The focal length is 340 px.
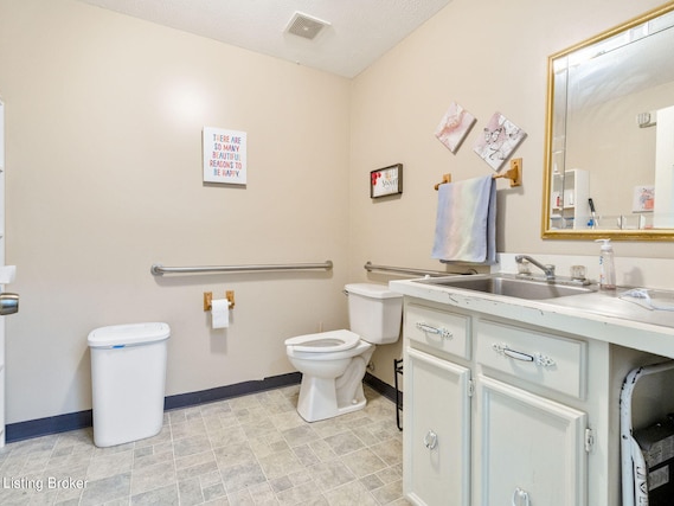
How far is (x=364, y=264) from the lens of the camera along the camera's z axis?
2.49 meters

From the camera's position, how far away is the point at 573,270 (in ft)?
4.28

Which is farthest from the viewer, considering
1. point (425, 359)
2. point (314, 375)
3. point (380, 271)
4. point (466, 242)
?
point (380, 271)

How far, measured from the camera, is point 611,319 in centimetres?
73

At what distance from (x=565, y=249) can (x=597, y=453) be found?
0.81m

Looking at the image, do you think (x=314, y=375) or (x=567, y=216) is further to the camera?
(x=314, y=375)

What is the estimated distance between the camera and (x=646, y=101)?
3.84 feet

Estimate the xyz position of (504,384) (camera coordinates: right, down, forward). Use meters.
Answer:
(0.48, 0.38, 0.98)

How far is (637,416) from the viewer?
83cm

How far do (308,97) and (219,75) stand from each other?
24.4 inches

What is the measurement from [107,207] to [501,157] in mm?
2077

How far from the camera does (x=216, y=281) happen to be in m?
2.18

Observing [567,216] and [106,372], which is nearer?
[567,216]

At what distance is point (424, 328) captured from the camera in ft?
3.99

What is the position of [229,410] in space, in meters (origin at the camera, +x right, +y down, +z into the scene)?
(-0.66, 0.96, 2.06)

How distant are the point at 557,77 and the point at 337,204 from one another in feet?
5.10

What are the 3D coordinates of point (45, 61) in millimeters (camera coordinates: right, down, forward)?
(-1499, -987, 1726)

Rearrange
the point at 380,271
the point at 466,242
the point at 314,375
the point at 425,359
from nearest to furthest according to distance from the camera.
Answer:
the point at 425,359 → the point at 466,242 → the point at 314,375 → the point at 380,271

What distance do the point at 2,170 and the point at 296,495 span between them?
6.68ft

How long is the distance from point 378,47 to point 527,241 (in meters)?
1.58

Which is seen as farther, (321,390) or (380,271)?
(380,271)

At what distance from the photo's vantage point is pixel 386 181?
2.24m

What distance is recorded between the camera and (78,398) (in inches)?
72.3
